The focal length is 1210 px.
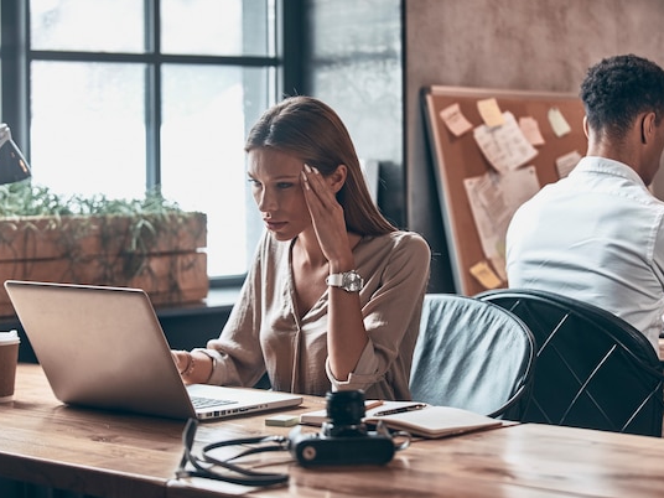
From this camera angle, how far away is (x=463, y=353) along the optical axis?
2624mm

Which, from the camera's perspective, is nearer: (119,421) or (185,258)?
(119,421)

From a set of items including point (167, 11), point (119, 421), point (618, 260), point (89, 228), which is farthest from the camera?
point (167, 11)

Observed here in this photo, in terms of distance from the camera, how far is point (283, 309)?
8.79 ft

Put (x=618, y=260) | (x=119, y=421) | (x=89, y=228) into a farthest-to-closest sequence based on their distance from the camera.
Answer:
(x=89, y=228)
(x=618, y=260)
(x=119, y=421)

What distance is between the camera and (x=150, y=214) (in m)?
3.67

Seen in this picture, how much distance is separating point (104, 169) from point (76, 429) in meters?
2.09

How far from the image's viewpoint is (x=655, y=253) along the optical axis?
287 cm

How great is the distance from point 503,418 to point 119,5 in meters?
2.26

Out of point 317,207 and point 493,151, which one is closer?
point 317,207

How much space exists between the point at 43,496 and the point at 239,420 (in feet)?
1.37

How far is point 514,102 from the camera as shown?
4.49 meters

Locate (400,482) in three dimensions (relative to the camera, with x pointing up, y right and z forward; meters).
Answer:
(-0.31, 0.09, 1.62)

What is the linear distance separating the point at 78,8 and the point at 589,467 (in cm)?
284

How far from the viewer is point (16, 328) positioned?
3.40 meters

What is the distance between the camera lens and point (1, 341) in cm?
245

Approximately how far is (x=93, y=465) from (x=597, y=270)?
157 cm

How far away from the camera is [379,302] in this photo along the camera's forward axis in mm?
2495

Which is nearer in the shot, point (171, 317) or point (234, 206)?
point (171, 317)

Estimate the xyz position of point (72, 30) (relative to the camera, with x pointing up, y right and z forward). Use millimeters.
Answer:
(719, -853, 4000)

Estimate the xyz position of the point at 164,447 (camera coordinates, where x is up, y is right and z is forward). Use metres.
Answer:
(-0.31, -0.26, 1.89)

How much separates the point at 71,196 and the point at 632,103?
165 cm

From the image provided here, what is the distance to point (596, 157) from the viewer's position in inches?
121
